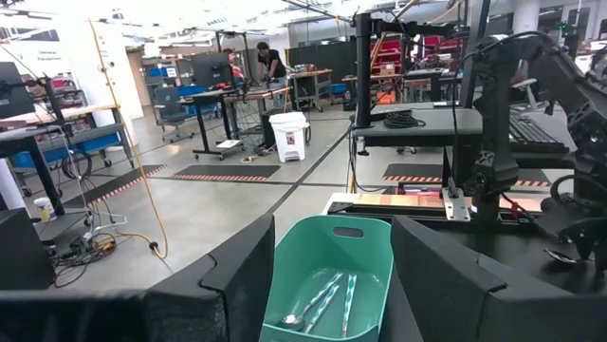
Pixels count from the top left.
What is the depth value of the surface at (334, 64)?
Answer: 5.86 m
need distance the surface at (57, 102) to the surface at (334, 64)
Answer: 4.49 m
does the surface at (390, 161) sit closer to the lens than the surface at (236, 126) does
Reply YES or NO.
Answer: YES
